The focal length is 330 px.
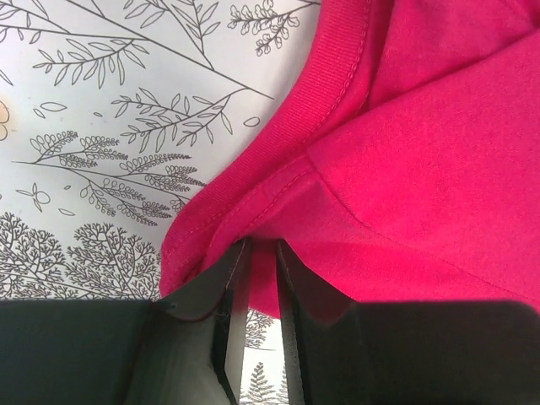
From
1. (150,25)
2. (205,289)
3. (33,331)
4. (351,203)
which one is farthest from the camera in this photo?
(351,203)

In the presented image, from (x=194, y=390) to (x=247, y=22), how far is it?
0.369 ft

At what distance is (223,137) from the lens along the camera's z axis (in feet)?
0.43

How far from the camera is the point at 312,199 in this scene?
0.14 meters

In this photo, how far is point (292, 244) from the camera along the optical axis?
0.15 meters

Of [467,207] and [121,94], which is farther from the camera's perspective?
[467,207]

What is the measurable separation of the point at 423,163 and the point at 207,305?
107mm

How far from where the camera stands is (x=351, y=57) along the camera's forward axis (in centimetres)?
12.0

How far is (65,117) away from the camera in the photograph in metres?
0.12

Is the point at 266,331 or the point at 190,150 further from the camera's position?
the point at 266,331

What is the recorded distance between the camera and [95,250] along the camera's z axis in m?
0.15

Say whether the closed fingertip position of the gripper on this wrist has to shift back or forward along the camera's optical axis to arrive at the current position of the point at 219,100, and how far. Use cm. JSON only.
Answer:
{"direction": "back", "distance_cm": 2.4}

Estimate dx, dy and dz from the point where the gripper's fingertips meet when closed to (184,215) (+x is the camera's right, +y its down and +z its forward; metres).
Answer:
(-0.033, -0.014, -0.006)

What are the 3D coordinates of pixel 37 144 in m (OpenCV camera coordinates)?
(-0.089, -0.024, 0.129)

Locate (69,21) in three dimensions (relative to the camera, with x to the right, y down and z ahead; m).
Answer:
(-0.066, -0.063, 0.112)

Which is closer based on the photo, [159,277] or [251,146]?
[251,146]

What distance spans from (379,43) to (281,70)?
0.119 ft

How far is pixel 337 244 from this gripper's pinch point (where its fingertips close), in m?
0.04

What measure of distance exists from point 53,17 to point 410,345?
0.461ft

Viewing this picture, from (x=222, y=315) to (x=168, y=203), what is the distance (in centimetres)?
8.3

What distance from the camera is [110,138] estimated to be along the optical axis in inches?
5.09

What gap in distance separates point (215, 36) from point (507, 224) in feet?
0.49

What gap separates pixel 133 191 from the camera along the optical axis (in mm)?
139

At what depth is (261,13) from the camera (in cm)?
11.4

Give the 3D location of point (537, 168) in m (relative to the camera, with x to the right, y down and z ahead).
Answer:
(0.115, -0.016, 0.138)

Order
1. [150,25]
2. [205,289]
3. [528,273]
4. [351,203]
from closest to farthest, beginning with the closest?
[205,289]
[150,25]
[351,203]
[528,273]

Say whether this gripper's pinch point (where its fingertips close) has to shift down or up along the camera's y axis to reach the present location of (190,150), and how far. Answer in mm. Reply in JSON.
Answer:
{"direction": "up", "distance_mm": 40}
